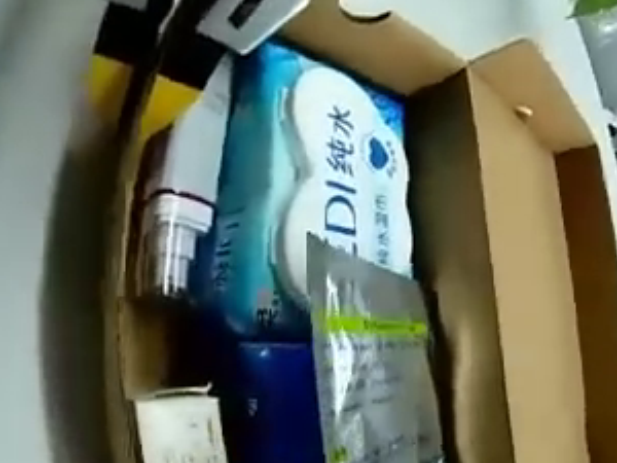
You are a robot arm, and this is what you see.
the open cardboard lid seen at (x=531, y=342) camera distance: 20.0 cm
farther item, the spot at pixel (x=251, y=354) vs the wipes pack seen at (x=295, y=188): the wipes pack seen at (x=295, y=188)
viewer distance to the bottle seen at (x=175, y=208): 17.2 cm
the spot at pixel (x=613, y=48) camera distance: 130.0 cm
